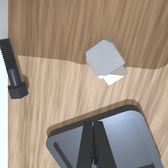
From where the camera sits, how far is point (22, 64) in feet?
0.51

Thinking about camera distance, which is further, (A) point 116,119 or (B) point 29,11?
(A) point 116,119

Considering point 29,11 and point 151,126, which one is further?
point 151,126

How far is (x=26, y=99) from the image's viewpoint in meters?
0.17

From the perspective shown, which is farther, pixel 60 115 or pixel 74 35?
pixel 60 115

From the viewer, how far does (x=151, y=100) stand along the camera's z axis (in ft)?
0.52

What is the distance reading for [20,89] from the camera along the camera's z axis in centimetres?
14.9

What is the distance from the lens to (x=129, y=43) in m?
0.14

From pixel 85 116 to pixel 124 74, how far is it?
0.192 ft

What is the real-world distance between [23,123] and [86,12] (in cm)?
12.5

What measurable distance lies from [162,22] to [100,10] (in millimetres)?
48

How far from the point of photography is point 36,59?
15.1 cm

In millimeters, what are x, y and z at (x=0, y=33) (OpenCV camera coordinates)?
(-71, -42, 145)

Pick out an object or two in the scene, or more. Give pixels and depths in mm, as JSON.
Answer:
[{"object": "tray", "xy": [118, 137], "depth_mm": 175}, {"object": "bolt", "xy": [12, 71], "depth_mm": 144}, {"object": "plug", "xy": [106, 61], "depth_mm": 136}]

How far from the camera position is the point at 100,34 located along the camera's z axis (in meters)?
0.14

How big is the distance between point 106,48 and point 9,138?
0.474ft

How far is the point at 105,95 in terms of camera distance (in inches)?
6.33

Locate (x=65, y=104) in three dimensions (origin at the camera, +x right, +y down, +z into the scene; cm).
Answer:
(-1.8, 2.0, 16.8)
